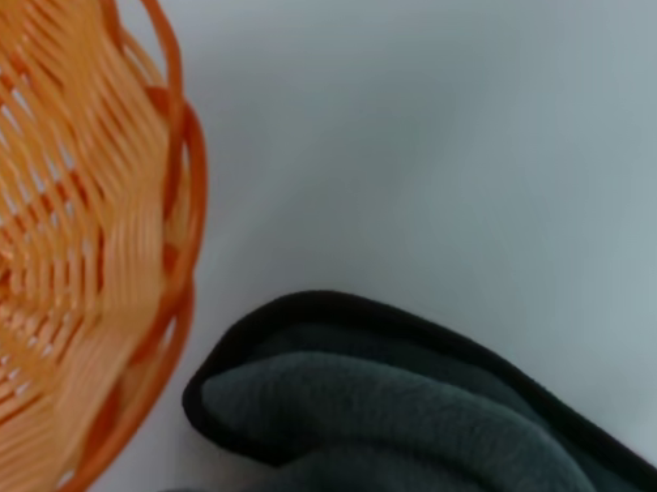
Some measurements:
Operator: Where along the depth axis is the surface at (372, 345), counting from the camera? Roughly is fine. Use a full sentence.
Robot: In this image, the depth of the surface at (372, 345) is roughly 22 centimeters.
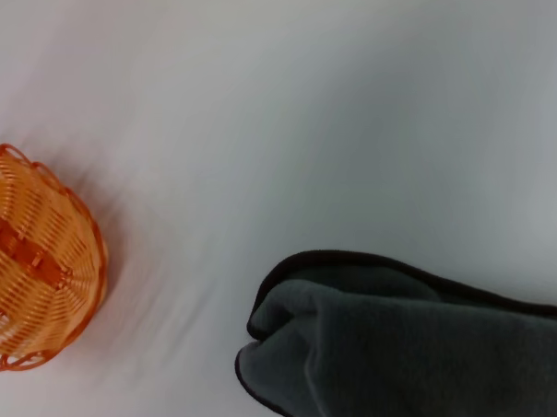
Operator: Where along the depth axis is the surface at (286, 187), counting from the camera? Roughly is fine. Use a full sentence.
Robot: In this image, the depth of the surface at (286, 187) is roughly 34 centimeters.
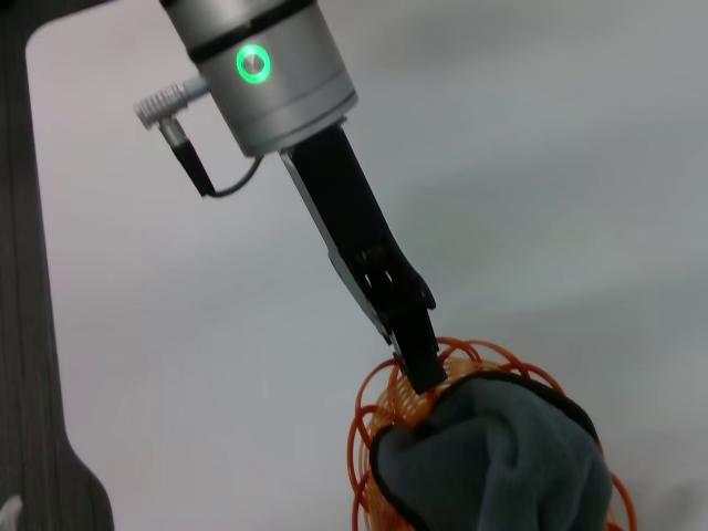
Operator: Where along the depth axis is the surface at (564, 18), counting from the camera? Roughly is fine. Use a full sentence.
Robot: In this image, the depth of the surface at (564, 18) is roughly 49 centimeters.
